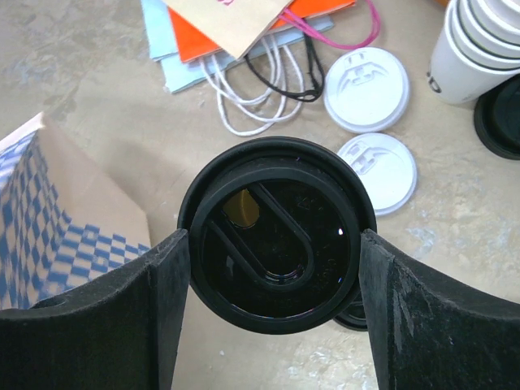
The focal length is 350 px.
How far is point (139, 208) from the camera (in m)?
0.411
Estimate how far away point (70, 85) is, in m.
0.451
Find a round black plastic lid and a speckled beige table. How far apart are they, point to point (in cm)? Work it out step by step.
Round black plastic lid: at (278, 236), depth ≈ 16.3 cm
Speckled beige table: at (49, 97), depth ≈ 45.3 cm
Offset in the image plane ≈ 33.3 cm
Depth offset = 45.3 - 16.3 = 29.0 cm
Distance = sqrt(offset in the image plane^2 + depth offset^2) = sqrt(33.3^2 + 29.0^2) = 44.2 cm
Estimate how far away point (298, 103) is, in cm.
40.2
